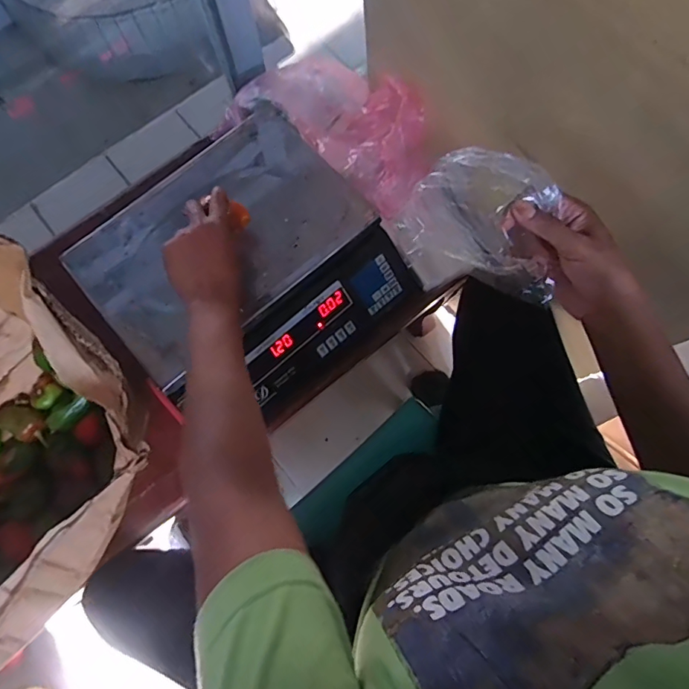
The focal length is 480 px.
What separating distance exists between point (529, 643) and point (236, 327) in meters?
0.356

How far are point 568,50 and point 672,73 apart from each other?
9.0cm

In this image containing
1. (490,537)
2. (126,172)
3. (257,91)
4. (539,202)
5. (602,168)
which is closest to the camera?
(490,537)

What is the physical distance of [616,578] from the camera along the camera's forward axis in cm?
25.7

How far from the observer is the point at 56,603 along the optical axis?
17.55 inches

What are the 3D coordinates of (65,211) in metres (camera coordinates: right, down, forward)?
(-0.663, -0.316, 1.149)

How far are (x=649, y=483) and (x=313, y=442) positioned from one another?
2.682ft

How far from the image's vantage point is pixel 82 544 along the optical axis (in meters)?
0.451

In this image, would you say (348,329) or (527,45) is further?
(348,329)

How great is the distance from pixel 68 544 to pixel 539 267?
494mm

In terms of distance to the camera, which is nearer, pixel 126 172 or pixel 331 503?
pixel 331 503

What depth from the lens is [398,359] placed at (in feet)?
3.638

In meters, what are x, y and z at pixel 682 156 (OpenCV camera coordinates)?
(0.265, -0.147, 0.379)

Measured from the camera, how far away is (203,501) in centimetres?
31.0

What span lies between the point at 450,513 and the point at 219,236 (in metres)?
0.353

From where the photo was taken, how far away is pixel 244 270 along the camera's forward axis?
23.38 inches

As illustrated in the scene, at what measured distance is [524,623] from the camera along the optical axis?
246mm

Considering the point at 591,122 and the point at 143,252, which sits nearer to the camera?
the point at 591,122

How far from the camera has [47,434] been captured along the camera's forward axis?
0.570 m

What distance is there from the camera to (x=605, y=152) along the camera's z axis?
1.434 ft

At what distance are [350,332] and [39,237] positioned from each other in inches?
35.40

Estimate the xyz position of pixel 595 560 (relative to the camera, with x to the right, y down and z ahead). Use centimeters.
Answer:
(14.1, 12.1, 27.0)

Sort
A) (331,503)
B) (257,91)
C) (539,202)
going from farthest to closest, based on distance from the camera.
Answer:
(257,91), (331,503), (539,202)
